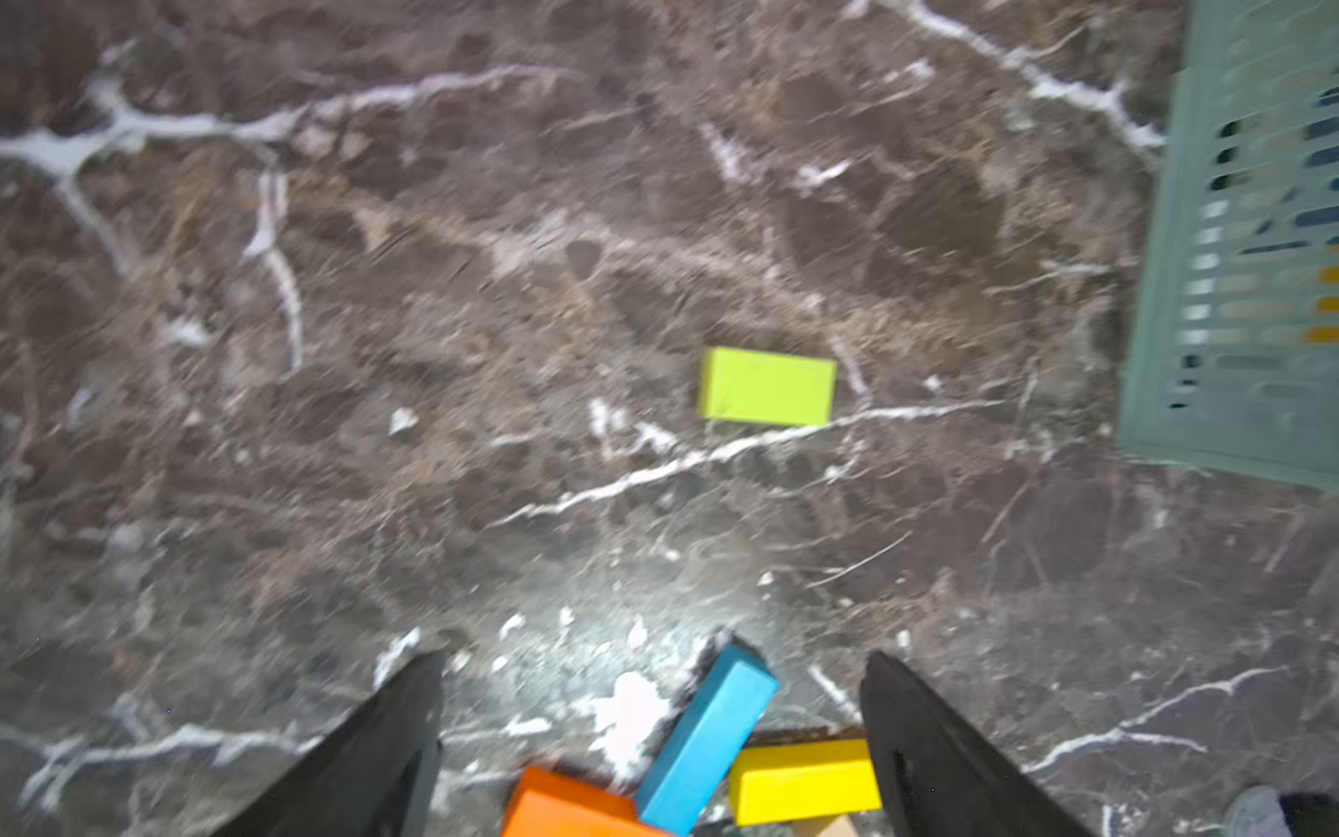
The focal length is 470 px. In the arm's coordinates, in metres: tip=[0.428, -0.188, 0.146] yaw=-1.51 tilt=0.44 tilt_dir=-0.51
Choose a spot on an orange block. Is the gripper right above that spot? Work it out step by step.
Orange block: at (555, 806)
Where the gripper would land: (586, 503)
Error right in the image ~ -0.018 m
Error up in the image ~ -0.137 m
Image right, in the arm's axes = (cos(yaw), sin(yaw)) = (cos(-1.51), sin(-1.51)) = (0.061, -0.998)
Image up, in the arm's axes = (-sin(yaw), cos(yaw)) = (0.998, 0.061)
Move = error right * image right + error up * image up = -0.018 * (0.061, -0.998) + (-0.137) * (0.998, 0.061) = (-0.138, 0.010) m
Goal = tip + move = (0.428, -0.188) + (-0.138, 0.010) = (0.290, -0.178) m
Length of the move = sqrt((-0.138)**2 + 0.010**2) = 0.138 m
Lined up (within 0.02 m)? 0.138 >= 0.02, so no
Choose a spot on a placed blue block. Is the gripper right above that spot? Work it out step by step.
Placed blue block: at (708, 736)
Where the gripper would land: (586, 503)
Error right in the image ~ 0.059 m
Error up in the image ~ -0.115 m
Image right, in the arm's axes = (cos(yaw), sin(yaw)) = (cos(-1.51), sin(-1.51)) = (0.061, -0.998)
Image up, in the arm's axes = (-sin(yaw), cos(yaw)) = (0.998, 0.061)
Move = error right * image right + error up * image up = 0.059 * (0.061, -0.998) + (-0.115) * (0.998, 0.061) = (-0.111, -0.066) m
Goal = tip + move = (0.428, -0.188) + (-0.111, -0.066) = (0.317, -0.254) m
Length of the move = sqrt((-0.111)**2 + (-0.066)**2) = 0.129 m
Lined up (within 0.02 m)? 0.129 >= 0.02, so no
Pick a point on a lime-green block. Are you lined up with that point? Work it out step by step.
Lime-green block: at (769, 388)
Where the gripper would land: (586, 503)
Error right in the image ~ 0.083 m
Error up in the image ~ 0.051 m
Image right, in the arm's axes = (cos(yaw), sin(yaw)) = (cos(-1.51), sin(-1.51)) = (0.061, -0.998)
Image up, in the arm's axes = (-sin(yaw), cos(yaw)) = (0.998, 0.061)
Move = error right * image right + error up * image up = 0.083 * (0.061, -0.998) + 0.051 * (0.998, 0.061) = (0.056, -0.080) m
Goal = tip + move = (0.428, -0.188) + (0.056, -0.080) = (0.484, -0.268) m
Length of the move = sqrt(0.056**2 + (-0.080)**2) = 0.098 m
Lined up (within 0.02 m)? 0.098 >= 0.02, so no
